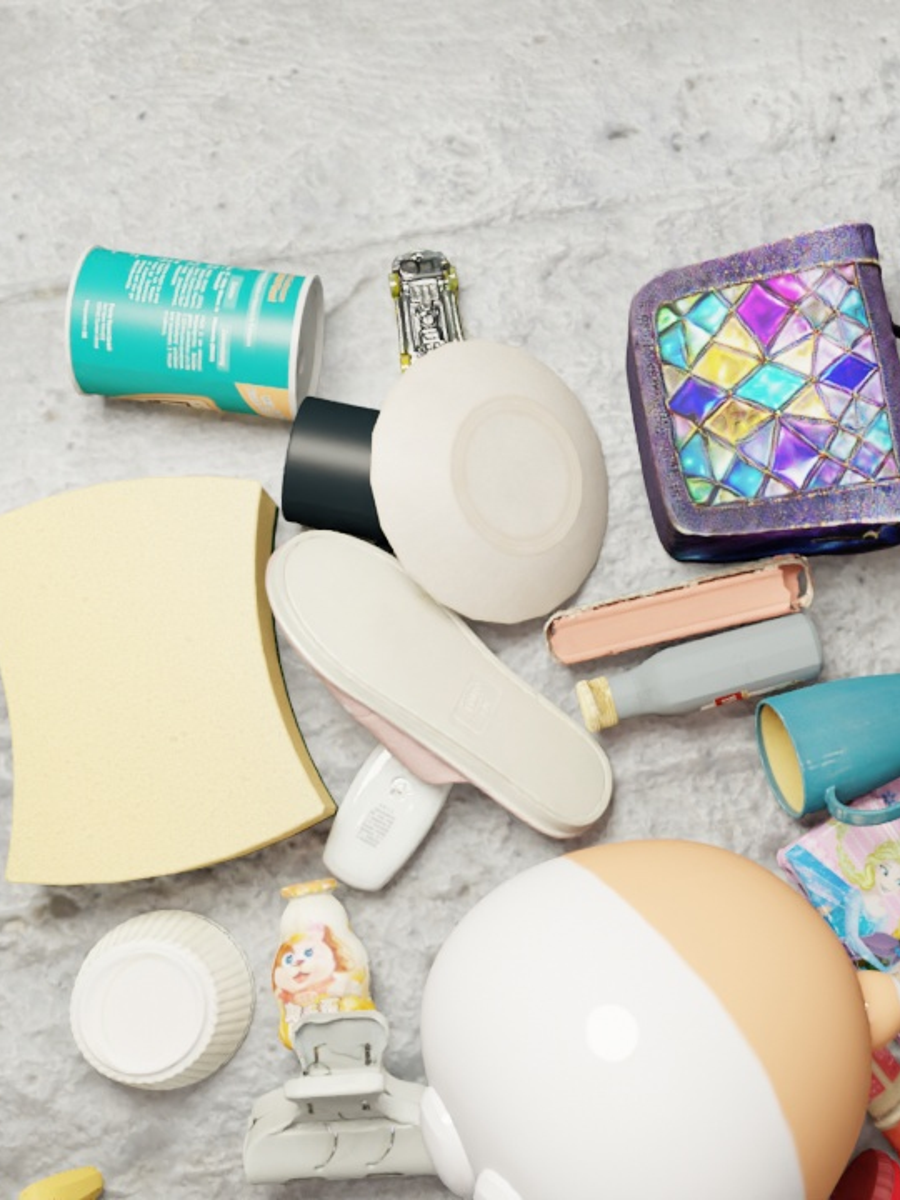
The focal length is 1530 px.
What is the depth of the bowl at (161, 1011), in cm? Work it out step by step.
Opposite edges: (69, 1002), (254, 1002)
True span: about 11.7 cm
Span in pixels = 254 - 69 = 185 px
Depth = focal length * true span / span in pixels = 1530 * 11.7 / 185 = 96.8 cm
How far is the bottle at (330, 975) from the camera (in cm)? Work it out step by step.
Opposite edges: (330, 882), (292, 1050)
True span: about 11.1 cm
Span in pixels = sqrt((330 - 292)^2 + (1050 - 882)^2) = 172 px
Depth = focal length * true span / span in pixels = 1530 * 11.1 / 172 = 98.7 cm
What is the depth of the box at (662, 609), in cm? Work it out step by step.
Opposite edges: (548, 645), (812, 579)
True span: about 18.4 cm
Span in pixels = sqrt((812 - 548)^2 + (645 - 579)^2) = 272 px
Depth = focal length * true span / span in pixels = 1530 * 18.4 / 272 = 103.5 cm
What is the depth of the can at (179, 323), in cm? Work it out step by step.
Opposite edges: (66, 318), (318, 351)
True span: about 16.8 cm
Span in pixels = sqrt((318 - 66)^2 + (351 - 318)^2) = 254 px
Depth = focal length * true span / span in pixels = 1530 * 16.8 / 254 = 101.2 cm
